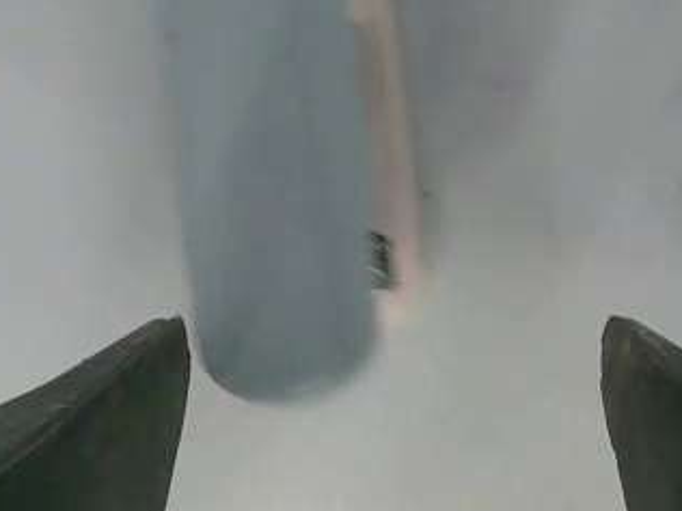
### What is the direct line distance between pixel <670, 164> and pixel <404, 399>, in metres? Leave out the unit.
0.076

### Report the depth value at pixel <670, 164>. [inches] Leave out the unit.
6.0

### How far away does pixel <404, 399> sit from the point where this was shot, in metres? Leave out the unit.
0.187

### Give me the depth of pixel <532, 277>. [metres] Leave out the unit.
0.168

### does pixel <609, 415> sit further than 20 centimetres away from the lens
No.

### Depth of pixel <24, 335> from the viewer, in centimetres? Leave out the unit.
21.8

